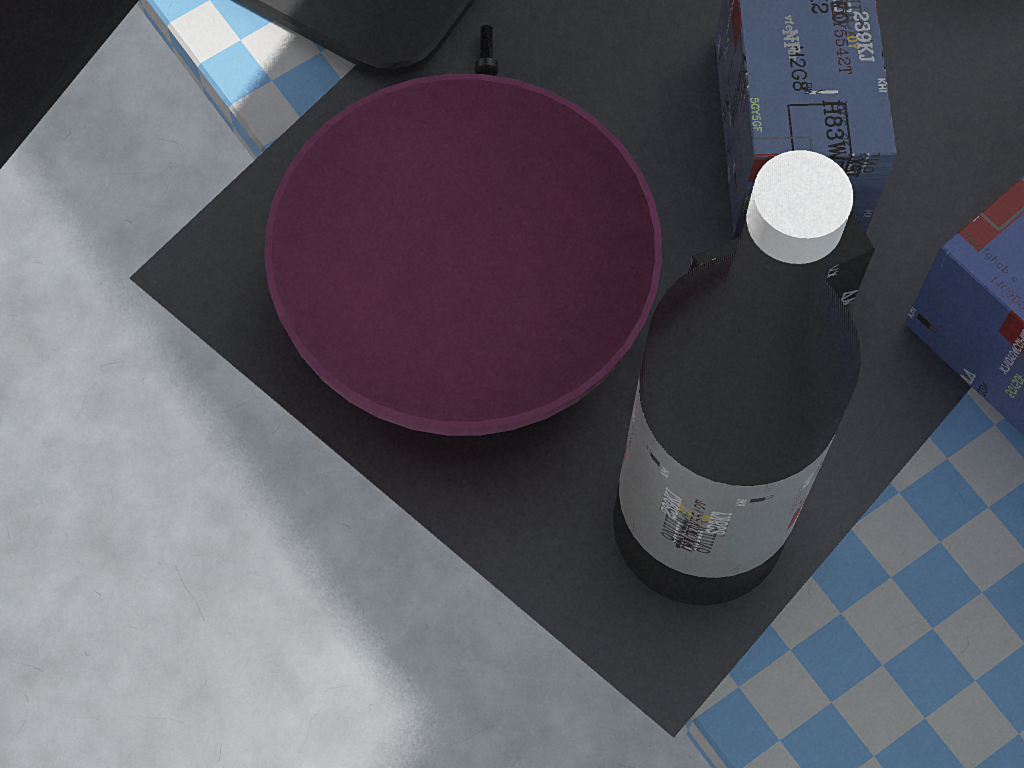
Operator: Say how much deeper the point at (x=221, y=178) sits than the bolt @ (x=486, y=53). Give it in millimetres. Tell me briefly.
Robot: How much farther the point at (x=221, y=178) is than the bolt @ (x=486, y=53) from the camera: 784mm.
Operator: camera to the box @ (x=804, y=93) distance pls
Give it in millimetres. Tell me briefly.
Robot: Looking through the camera, the box @ (x=804, y=93) is about 872mm away.
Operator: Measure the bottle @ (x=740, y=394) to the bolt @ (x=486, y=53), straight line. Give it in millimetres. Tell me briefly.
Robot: From the bottle @ (x=740, y=394) to the bolt @ (x=486, y=53) it is 341mm.
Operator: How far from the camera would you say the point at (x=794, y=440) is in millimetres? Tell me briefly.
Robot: The point at (x=794, y=440) is at a depth of 685mm.
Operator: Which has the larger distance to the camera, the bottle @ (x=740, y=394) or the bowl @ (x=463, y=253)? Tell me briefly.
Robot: Looking at the bottle @ (x=740, y=394) and the bowl @ (x=463, y=253), the one further back is the bowl.
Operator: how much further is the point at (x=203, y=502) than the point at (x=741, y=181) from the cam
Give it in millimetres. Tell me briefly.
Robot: The point at (x=203, y=502) sits deeper in the scene than the point at (x=741, y=181), by 723mm.
